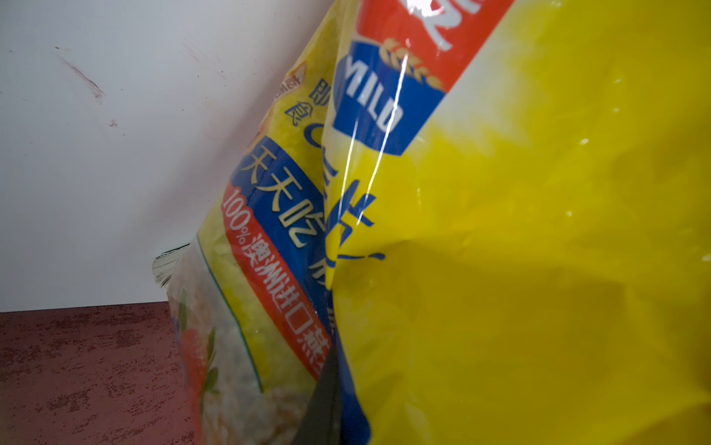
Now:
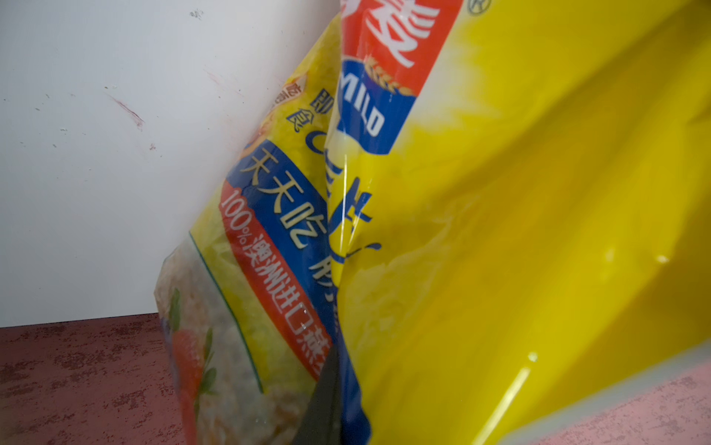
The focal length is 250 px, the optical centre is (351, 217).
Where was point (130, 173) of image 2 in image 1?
[84, 151]
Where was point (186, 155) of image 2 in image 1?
[155, 136]
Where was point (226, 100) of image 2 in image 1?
[205, 80]
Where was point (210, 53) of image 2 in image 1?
[191, 25]
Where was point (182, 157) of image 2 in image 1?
[149, 138]
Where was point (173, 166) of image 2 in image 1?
[138, 147]
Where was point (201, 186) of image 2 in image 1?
[170, 171]
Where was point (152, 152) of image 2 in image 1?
[113, 129]
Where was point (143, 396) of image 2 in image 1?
[87, 396]
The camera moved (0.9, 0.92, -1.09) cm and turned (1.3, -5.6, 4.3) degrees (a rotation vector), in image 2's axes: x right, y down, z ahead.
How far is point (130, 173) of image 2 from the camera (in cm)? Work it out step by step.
In image 1: (84, 151)
Lens distortion: small
Corrected for the turn = (84, 151) rotated by (-1.3, 5.6, -4.3) degrees = (129, 180)
Disparity in y = 180 − 173 = 7 px, too small to triangulate
Depth by eye ≈ 25.3 cm
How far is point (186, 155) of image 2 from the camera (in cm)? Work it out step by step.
In image 1: (155, 136)
Lens distortion: small
Corrected for the turn = (155, 136) rotated by (-1.3, 5.6, -4.3) degrees = (188, 160)
Disparity in y = 160 − 155 = 5 px, too small to triangulate
Depth by eye ≈ 26.6 cm
